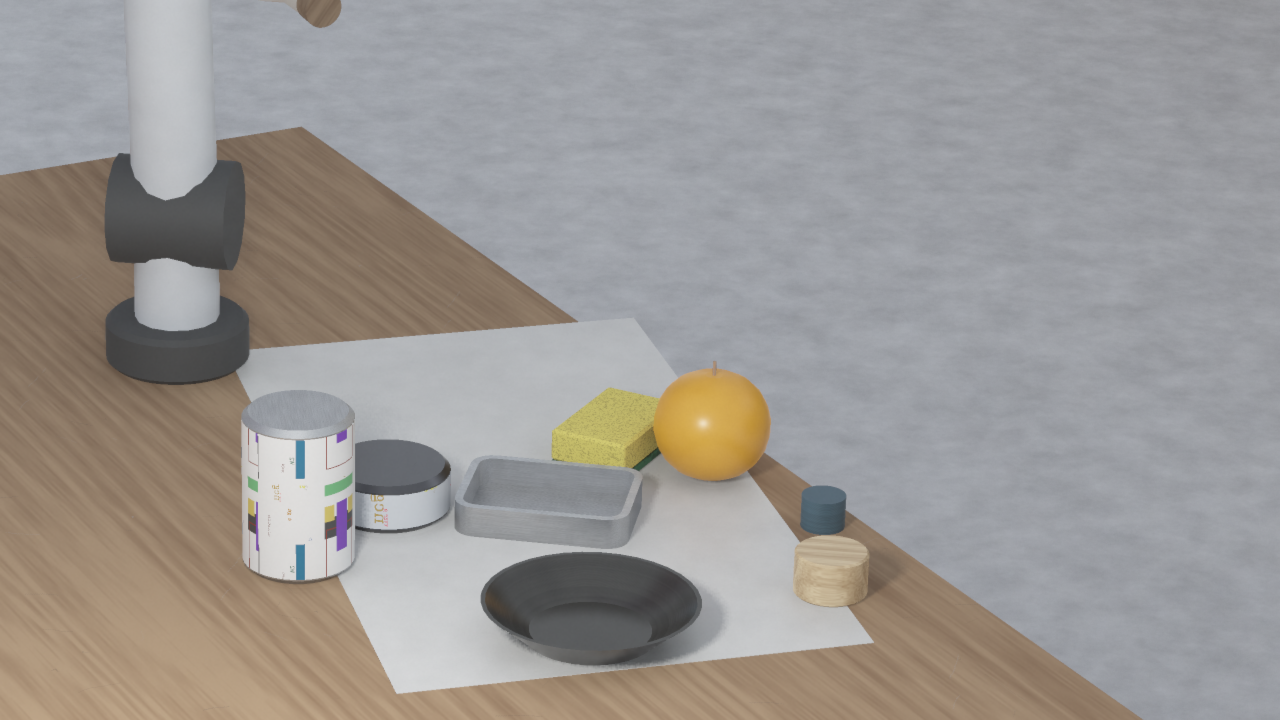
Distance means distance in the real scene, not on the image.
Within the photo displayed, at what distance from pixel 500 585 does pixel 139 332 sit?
46.1 cm

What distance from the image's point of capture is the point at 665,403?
9.342 feet

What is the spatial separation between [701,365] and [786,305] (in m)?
0.24

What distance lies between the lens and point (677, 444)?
2.84 m

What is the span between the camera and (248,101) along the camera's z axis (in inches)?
238.40

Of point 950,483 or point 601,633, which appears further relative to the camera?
point 950,483

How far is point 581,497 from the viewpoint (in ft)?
9.29

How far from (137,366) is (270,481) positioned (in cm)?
35.1

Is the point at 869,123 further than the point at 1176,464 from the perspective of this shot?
Yes

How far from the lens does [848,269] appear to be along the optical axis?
5.51 metres

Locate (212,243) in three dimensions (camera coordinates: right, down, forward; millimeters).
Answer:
(-306, -84, 2958)

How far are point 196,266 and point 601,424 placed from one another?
0.33 meters

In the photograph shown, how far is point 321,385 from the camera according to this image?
3002 mm

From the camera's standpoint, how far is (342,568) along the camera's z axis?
2.71 metres

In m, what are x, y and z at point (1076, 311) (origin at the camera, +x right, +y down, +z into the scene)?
(0.571, -0.063, 5.401)

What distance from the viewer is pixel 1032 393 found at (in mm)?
5147

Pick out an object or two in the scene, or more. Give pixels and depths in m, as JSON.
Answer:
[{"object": "can", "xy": [399, 486], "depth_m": 2.763}, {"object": "cylinder", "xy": [823, 510], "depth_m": 2.788}]

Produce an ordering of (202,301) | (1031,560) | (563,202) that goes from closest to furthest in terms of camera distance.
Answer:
(202,301) < (1031,560) < (563,202)
